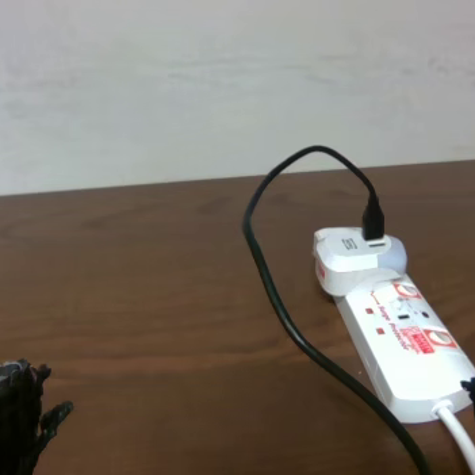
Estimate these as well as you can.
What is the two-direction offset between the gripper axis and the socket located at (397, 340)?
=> right 9.8 centimeters, down 11.2 centimeters
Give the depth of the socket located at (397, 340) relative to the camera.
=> 29.5 centimeters
